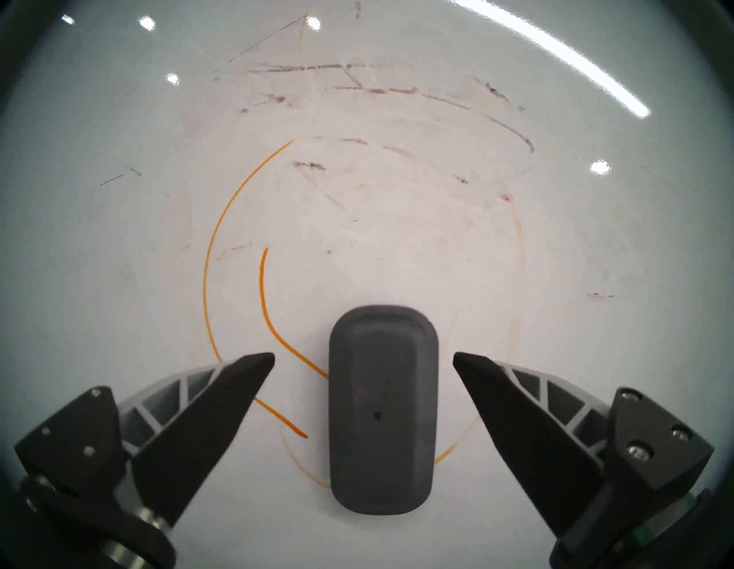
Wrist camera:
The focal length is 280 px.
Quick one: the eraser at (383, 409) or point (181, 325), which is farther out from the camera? point (181, 325)
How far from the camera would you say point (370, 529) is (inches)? 6.8
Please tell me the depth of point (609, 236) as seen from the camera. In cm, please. 16.2
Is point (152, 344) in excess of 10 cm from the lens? yes
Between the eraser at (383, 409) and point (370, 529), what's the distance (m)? 0.111
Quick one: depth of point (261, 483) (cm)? 17.5
